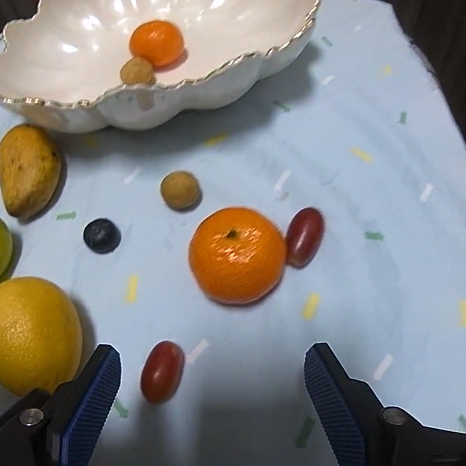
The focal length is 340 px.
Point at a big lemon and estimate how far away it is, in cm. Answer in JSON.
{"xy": [30, 334], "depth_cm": 12.8}
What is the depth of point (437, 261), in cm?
16.1
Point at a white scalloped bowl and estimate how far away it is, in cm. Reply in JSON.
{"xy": [98, 113], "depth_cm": 16.9}
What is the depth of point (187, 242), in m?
0.188
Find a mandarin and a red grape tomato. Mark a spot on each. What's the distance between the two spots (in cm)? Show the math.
Mandarin: pixel (237, 255), depth ≈ 14.6 cm
Red grape tomato: pixel (161, 372), depth ≈ 14.9 cm
Gap in the image plane ≈ 6.4 cm
Depth gap = 14.9 - 14.6 = 0.3 cm
Straight-line distance = √(gap in the image plane² + depth gap²) = √(6.4² + 0.3²) = 6.4 cm
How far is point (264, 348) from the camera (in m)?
0.159
